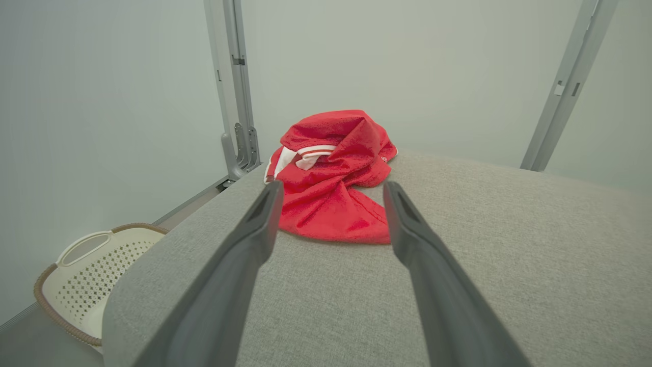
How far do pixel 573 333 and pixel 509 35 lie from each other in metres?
0.70

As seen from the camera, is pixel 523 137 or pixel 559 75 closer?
pixel 559 75

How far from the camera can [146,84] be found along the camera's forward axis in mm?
611

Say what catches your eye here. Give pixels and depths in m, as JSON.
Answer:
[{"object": "basket", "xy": [86, 275], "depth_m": 0.534}]

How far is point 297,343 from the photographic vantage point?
0.20 metres

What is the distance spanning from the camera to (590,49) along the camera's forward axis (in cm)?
57.2

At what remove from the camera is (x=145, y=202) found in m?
0.67

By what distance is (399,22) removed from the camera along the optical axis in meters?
0.69

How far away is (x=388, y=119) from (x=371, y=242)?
621mm

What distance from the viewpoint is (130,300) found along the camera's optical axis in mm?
244

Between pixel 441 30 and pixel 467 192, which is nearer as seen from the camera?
pixel 467 192

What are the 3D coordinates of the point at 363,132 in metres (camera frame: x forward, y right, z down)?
(0.336, 0.052, -0.058)

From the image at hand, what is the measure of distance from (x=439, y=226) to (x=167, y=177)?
0.73 metres

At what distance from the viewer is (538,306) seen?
21.2cm

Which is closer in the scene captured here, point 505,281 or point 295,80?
point 505,281

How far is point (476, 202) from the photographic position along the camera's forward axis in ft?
1.11

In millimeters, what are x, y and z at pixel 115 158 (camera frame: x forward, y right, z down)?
(578, -498, -42)

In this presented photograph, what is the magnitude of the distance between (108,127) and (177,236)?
43.4 cm
